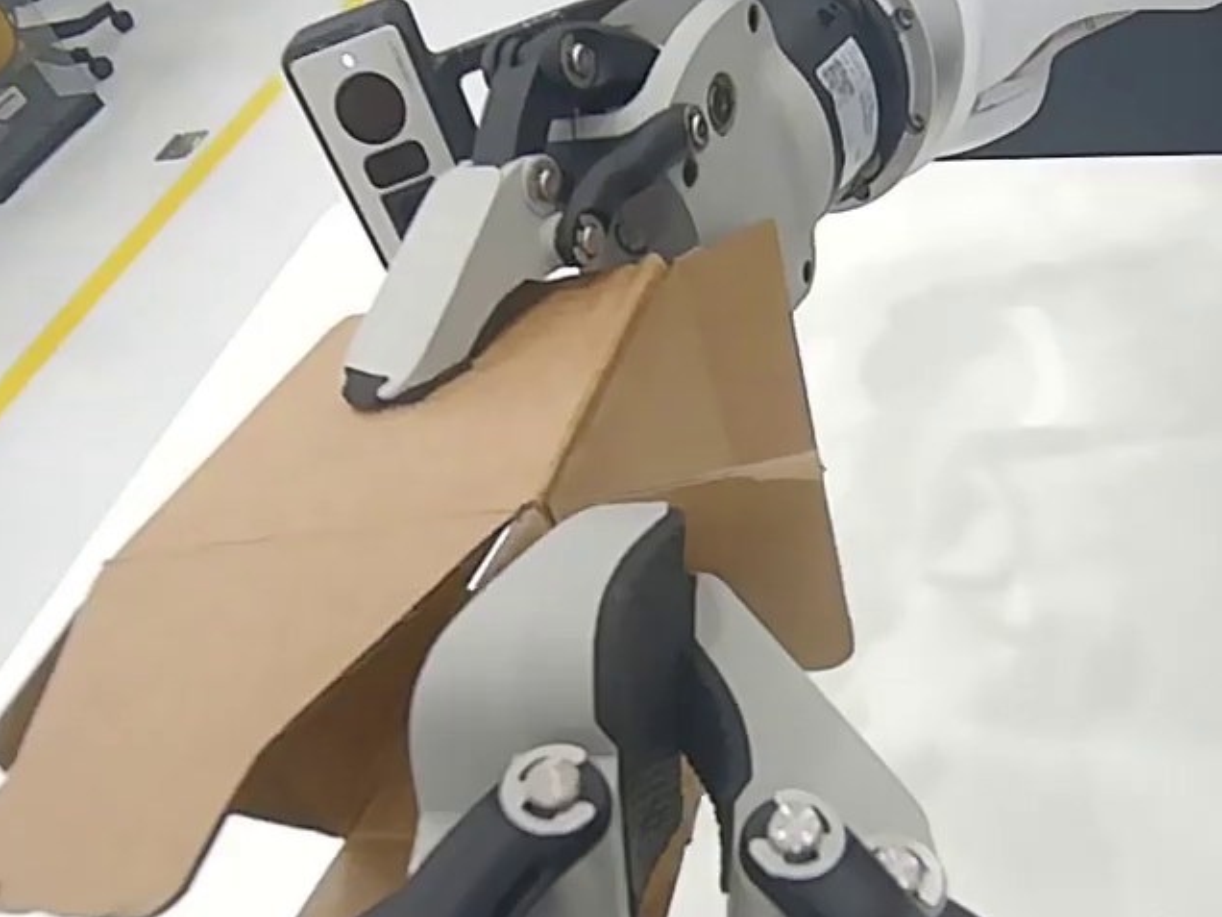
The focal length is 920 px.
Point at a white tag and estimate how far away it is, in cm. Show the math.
Position in the image: (842, 75)
Endpoints: (839, 46), (863, 165)
Span in the image = √((863 - 839)² + (165 - 46)²) = 121 px
True span ≈ 2.7 cm
Distance = focal length · true span / span in the image = 920 · 2.7 / 121 = 20.5 cm
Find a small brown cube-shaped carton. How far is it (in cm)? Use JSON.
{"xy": [244, 654], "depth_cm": 11.5}
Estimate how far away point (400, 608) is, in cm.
11.2
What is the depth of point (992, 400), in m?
0.412
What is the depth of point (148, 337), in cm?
178.9
